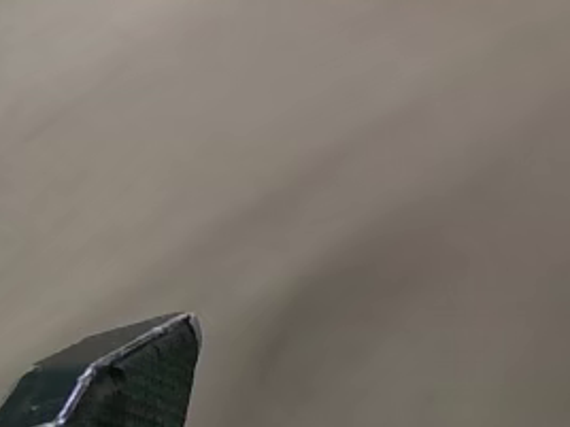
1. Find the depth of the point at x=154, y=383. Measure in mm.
90 millimetres
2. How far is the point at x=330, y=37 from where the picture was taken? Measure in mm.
181 millimetres
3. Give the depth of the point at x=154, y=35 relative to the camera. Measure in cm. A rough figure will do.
20 centimetres
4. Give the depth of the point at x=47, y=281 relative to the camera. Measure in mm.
144 millimetres
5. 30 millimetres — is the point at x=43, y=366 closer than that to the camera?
no
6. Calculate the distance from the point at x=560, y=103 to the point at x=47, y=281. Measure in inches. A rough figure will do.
4 inches
